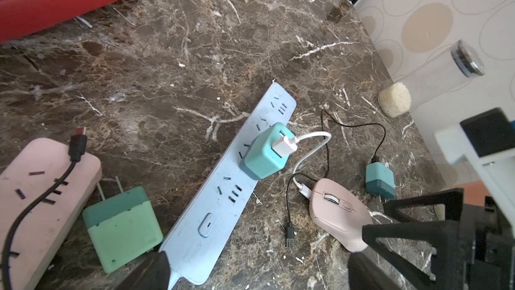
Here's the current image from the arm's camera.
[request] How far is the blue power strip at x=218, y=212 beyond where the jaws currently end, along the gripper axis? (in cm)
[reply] 8.0 centimeters
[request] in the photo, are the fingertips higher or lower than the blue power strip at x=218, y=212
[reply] lower
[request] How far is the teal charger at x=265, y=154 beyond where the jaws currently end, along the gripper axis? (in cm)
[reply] 9.3 centimeters
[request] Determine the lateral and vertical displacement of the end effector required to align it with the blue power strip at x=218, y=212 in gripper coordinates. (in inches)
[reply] left by 1.3 inches and down by 1.8 inches
